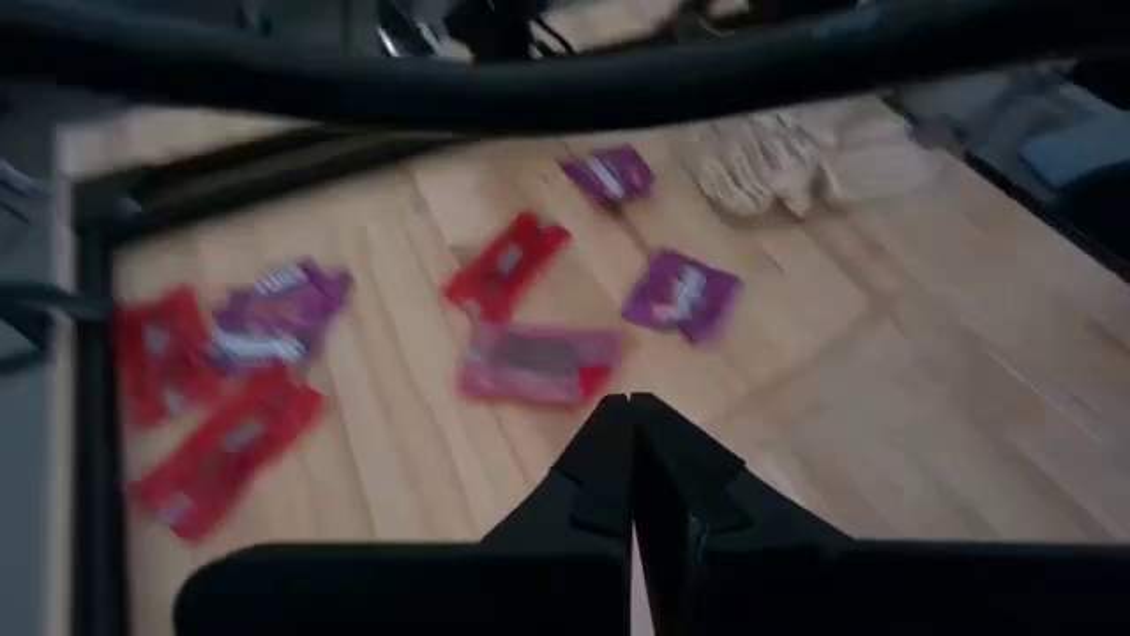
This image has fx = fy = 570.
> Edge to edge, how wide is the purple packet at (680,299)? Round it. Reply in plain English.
The physical width of the purple packet at (680,299) comes out to 7 centimetres.
